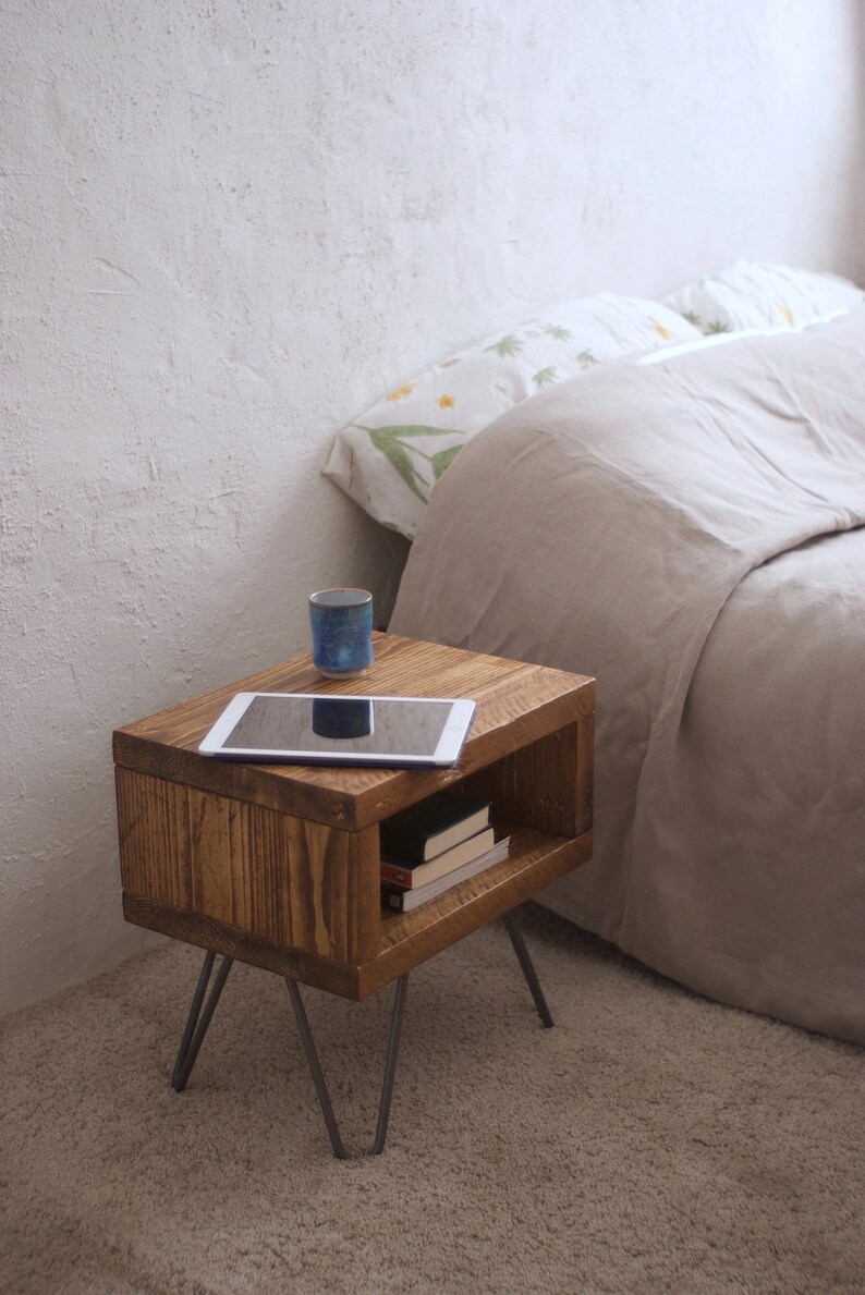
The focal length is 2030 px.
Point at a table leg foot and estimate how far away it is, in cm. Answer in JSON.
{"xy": [320, 1073], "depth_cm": 187.9}
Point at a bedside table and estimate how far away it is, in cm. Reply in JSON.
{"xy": [324, 837], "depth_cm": 175.1}
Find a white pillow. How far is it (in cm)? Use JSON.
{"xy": [479, 396], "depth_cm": 243.4}
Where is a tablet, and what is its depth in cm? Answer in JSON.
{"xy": [341, 730], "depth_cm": 183.1}
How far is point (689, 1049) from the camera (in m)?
2.06
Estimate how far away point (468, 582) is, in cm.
228.6
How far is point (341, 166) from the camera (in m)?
2.36
